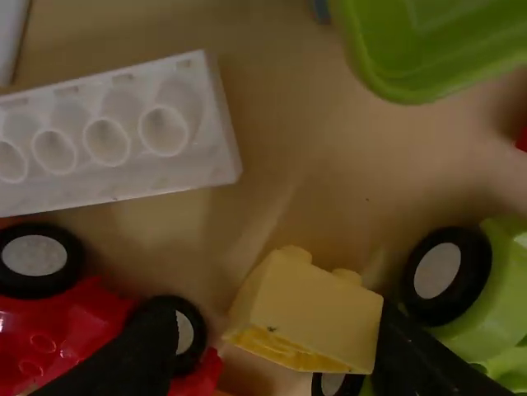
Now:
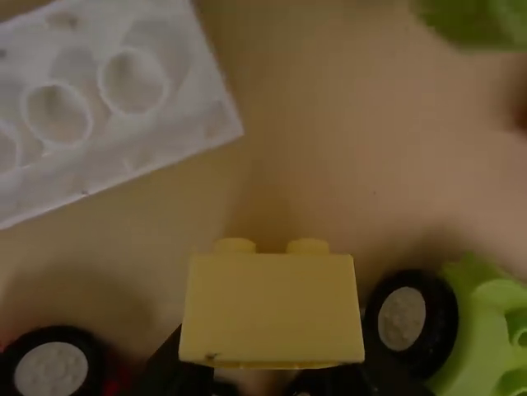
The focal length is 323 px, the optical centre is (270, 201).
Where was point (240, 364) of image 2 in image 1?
on the gripper
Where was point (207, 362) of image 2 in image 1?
on the gripper
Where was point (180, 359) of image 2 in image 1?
on the gripper
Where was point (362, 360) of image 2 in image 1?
on the gripper
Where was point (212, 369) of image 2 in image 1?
on the gripper
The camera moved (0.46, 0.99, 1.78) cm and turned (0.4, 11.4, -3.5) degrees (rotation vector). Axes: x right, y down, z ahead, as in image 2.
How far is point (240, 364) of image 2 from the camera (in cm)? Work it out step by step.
Same point in image 1: it moves with the camera, so can't triangulate
Depth by eye ≈ 5.8 cm
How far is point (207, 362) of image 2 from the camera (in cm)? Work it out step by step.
Same point in image 1: it moves with the camera, so can't triangulate
Depth by eye ≈ 6.1 cm
